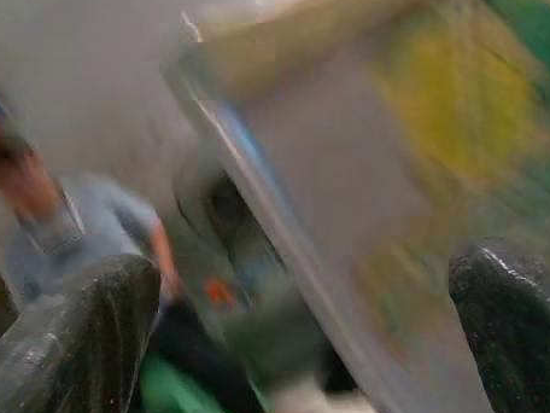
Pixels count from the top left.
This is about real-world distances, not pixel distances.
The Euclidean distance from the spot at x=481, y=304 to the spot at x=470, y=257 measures 1 cm.
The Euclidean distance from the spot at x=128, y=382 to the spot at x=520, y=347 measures 7 cm.
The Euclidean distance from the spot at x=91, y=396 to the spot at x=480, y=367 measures 7 cm.
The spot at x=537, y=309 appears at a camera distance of 7 cm.
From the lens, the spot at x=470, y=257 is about 9 cm away.
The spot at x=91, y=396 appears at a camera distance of 7 cm.
